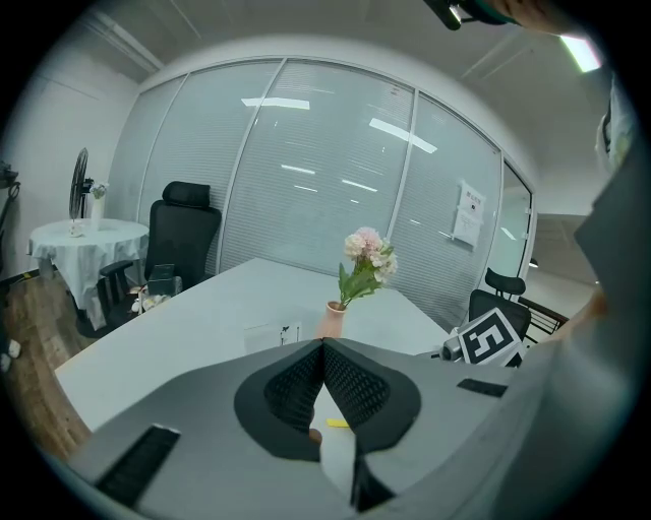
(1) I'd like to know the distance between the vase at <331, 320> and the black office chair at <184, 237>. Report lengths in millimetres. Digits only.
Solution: 1088
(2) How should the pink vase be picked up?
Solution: Gently, keeping it upright
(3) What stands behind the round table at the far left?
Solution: It is a black fan.
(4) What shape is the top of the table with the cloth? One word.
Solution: Round
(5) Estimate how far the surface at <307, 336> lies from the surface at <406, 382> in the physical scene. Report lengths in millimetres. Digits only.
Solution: 371
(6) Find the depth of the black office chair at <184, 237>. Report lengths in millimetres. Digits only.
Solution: 789
